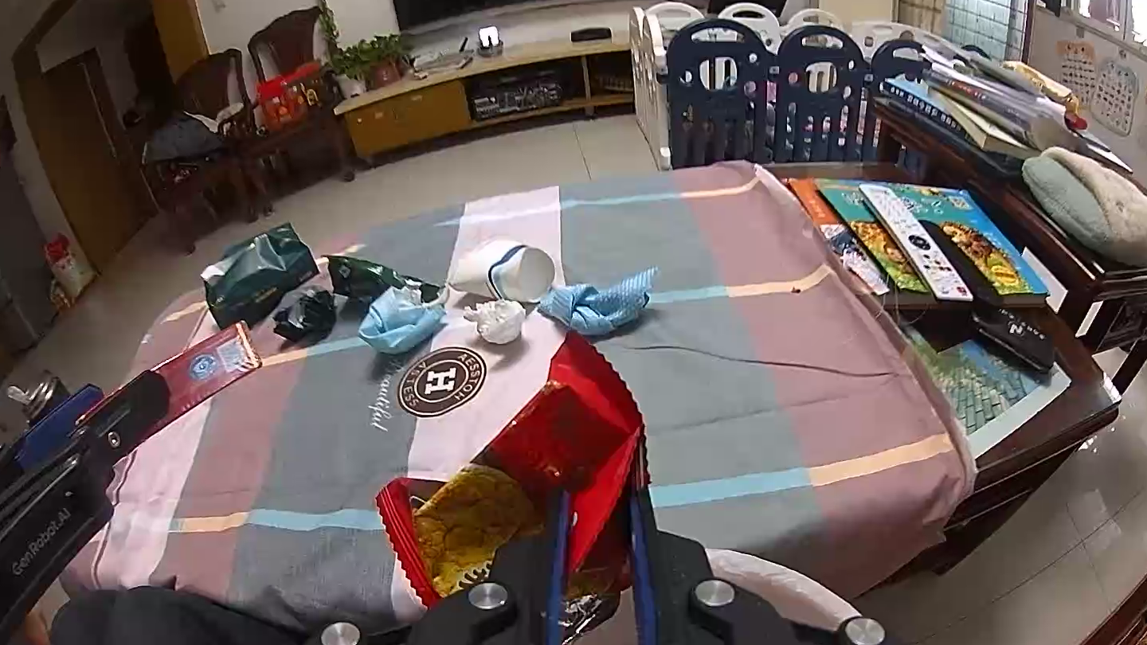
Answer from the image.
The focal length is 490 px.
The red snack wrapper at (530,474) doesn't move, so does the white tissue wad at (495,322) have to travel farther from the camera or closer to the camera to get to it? closer
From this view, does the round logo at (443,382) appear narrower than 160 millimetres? yes
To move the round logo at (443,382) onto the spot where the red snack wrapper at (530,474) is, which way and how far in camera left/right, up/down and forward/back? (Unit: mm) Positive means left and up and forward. -121, -19, -294
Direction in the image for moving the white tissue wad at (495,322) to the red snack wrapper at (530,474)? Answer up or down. down
